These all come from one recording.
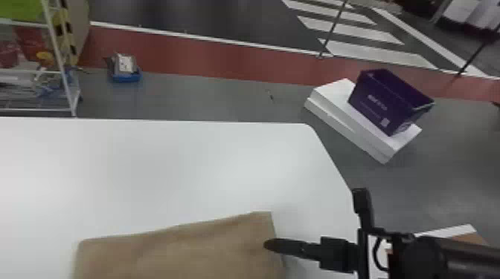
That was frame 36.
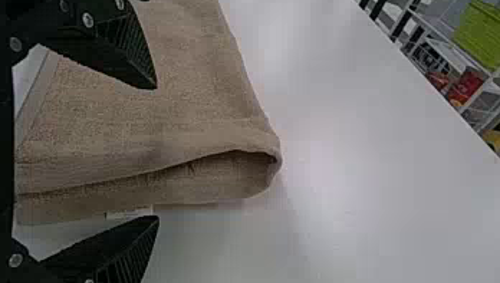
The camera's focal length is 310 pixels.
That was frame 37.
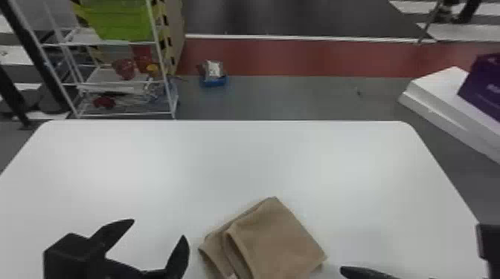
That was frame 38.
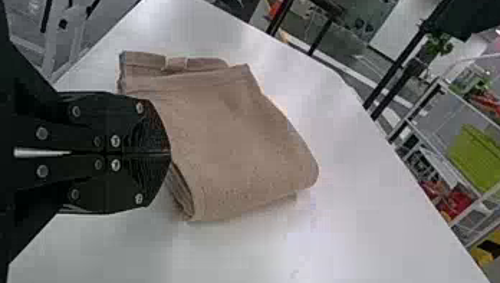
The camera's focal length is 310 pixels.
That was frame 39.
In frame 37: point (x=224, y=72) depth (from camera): 12 inches.
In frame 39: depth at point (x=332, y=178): 18 inches.
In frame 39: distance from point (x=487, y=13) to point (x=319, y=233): 85 inches.
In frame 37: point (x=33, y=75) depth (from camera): 11 inches.
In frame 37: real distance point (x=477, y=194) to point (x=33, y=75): 18 inches.
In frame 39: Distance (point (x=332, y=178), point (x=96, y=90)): 13 inches.
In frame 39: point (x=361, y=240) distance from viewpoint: 14 inches.
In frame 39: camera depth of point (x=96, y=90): 14 inches.
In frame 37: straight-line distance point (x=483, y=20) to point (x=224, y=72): 62 inches.
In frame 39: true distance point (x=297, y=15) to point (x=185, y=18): 253 inches.
